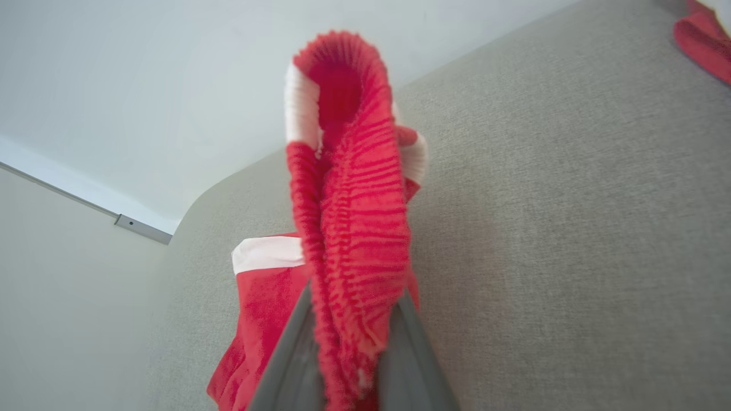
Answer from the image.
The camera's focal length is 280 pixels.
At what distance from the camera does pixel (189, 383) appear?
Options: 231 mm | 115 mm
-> 231 mm
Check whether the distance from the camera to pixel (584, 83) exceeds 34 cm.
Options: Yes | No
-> No
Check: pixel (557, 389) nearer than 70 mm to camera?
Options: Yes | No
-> No
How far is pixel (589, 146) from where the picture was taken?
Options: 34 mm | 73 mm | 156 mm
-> 156 mm
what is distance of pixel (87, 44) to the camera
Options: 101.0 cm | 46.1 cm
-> 46.1 cm
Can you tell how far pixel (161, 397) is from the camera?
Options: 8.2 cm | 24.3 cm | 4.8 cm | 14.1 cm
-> 24.3 cm
